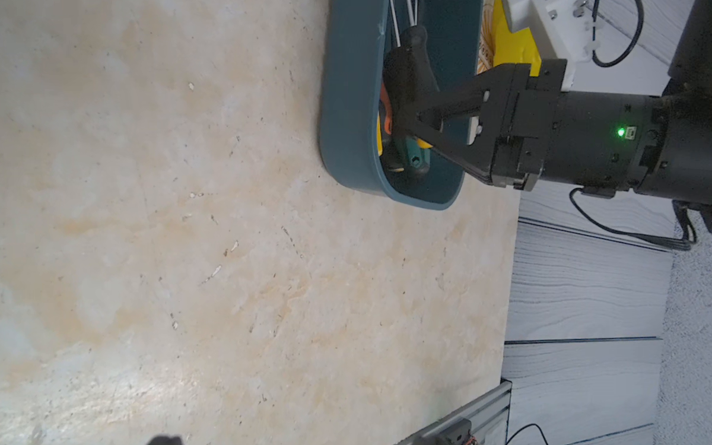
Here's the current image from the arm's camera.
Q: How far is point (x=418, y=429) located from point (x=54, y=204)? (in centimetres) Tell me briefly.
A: I get 49.0cm.
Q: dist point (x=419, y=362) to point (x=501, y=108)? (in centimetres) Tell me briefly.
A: Around 34.2cm.
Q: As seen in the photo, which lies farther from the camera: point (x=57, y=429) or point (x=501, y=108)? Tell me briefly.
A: My answer is point (x=501, y=108).
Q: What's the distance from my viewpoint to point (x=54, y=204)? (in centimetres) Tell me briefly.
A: I'd estimate 17.8cm.
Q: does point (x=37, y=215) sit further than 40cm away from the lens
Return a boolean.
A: false
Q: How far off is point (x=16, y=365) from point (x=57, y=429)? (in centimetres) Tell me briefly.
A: Roughly 4.2cm in a straight line.
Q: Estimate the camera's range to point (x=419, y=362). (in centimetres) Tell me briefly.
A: It's roughly 52.0cm from the lens.
